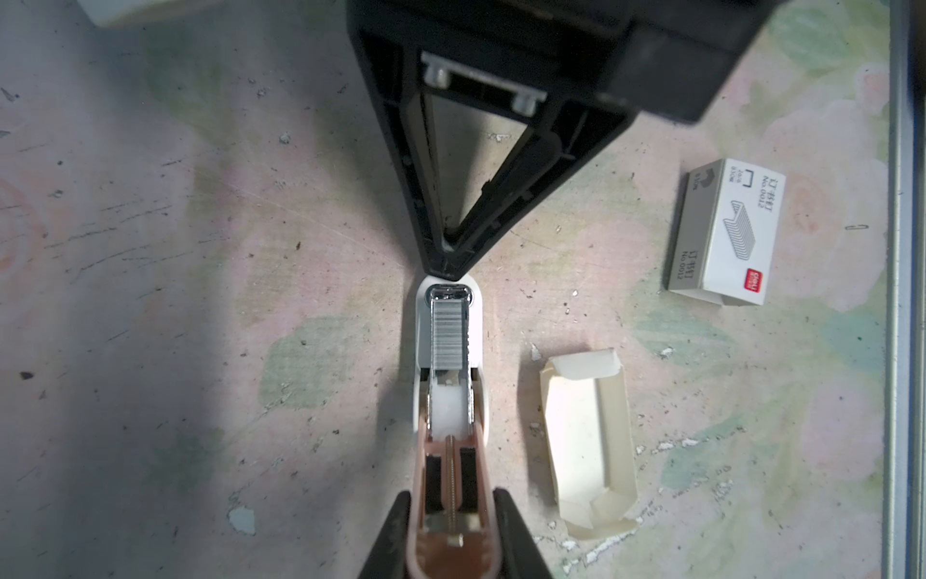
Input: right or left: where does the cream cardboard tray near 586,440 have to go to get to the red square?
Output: Right
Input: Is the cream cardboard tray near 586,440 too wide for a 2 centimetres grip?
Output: Yep
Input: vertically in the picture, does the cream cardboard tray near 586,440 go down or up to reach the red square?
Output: Up
